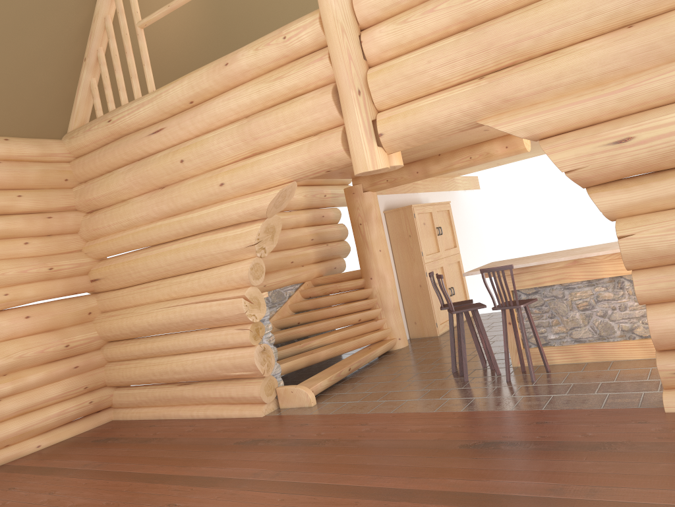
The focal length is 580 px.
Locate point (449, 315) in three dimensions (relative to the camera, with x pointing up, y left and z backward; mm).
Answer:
(-813, -1468, -7634)

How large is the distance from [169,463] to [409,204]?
724 centimetres

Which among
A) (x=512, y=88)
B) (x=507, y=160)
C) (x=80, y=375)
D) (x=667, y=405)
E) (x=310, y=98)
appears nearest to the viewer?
(x=667, y=405)

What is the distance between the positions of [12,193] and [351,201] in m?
5.17

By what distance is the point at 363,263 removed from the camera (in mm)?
10153

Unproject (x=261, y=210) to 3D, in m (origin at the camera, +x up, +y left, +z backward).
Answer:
(0.52, 0.92, -7.05)

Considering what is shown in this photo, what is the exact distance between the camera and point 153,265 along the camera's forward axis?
323 inches

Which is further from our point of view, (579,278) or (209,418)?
(209,418)

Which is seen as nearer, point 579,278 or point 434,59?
point 434,59

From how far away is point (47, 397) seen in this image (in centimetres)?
823

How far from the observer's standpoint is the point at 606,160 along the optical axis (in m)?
4.89

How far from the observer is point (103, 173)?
881 centimetres

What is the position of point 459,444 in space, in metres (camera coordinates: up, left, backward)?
(-1.64, -1.05, -5.03)

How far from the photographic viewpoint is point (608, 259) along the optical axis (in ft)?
21.4

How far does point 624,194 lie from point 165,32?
7.62 meters

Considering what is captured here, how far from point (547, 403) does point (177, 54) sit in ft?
26.3

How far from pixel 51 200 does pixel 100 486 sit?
4569 millimetres

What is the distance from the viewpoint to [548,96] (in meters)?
5.19

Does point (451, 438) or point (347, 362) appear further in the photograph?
point (347, 362)

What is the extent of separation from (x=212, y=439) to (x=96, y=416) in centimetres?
303

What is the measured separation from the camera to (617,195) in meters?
4.99

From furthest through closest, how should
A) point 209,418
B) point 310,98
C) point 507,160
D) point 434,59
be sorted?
1. point 507,160
2. point 209,418
3. point 310,98
4. point 434,59

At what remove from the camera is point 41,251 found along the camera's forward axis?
28.0ft
